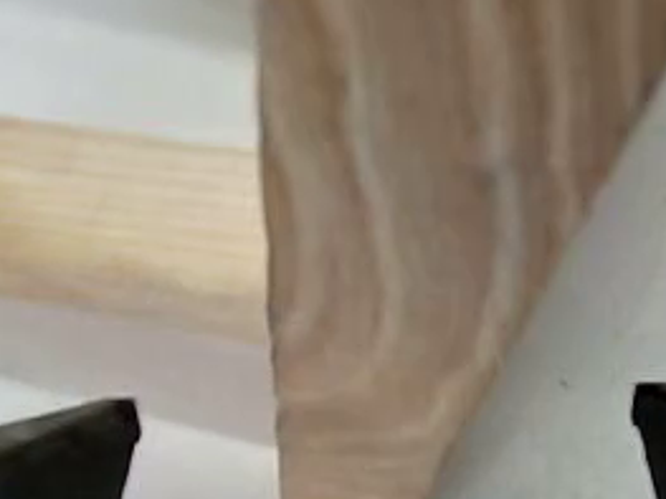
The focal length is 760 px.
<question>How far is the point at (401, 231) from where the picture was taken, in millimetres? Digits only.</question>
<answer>80</answer>
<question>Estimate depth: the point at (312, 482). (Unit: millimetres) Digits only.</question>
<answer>124</answer>
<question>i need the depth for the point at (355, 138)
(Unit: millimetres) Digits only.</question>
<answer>73</answer>
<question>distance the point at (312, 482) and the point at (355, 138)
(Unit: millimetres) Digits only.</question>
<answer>71</answer>
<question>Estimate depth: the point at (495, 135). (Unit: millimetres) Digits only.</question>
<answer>69</answer>
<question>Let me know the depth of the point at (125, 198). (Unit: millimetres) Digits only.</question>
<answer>168</answer>
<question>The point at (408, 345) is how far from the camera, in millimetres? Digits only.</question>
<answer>92</answer>
